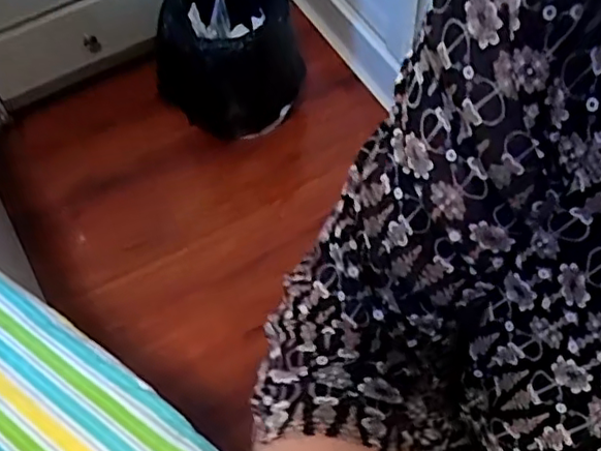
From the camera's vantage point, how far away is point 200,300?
3.645 ft

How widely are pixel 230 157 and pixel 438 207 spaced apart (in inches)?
41.10

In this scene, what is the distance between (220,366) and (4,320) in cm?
43.7

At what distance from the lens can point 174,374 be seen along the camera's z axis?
1.048 meters

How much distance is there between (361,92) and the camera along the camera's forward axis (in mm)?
1390

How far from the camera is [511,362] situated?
0.274m

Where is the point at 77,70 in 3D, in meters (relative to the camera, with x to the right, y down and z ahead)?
(-0.464, -0.320, 1.380)

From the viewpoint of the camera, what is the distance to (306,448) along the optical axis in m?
0.256

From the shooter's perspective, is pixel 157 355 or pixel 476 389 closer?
pixel 476 389

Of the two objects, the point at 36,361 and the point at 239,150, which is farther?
the point at 239,150

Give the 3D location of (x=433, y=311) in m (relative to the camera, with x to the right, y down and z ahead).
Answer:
(0.058, 0.038, 0.279)

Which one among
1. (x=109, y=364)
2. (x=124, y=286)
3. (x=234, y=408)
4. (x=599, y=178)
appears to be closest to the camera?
(x=599, y=178)

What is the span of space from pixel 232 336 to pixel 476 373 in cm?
80.2

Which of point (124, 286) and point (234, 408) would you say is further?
point (124, 286)

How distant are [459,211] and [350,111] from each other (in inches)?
43.88

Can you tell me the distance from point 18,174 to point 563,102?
1177 millimetres

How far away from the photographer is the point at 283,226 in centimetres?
124.0

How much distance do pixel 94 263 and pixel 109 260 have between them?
27mm

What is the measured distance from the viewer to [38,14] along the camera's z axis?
4.082 feet

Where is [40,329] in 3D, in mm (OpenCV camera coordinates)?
(-265, 106, 660)

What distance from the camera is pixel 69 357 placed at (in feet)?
2.083

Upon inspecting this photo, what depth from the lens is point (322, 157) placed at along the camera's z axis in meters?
1.258

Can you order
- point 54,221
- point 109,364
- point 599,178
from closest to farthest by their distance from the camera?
point 599,178, point 109,364, point 54,221
